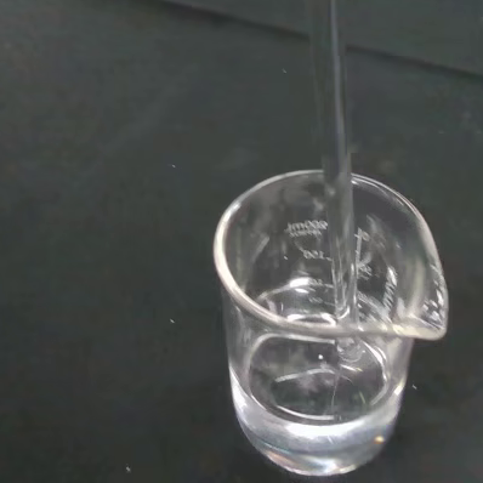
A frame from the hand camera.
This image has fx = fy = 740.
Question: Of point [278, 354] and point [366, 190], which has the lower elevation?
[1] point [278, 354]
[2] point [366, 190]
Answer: 1

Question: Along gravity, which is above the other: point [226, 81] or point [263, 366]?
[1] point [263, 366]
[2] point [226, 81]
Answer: 1

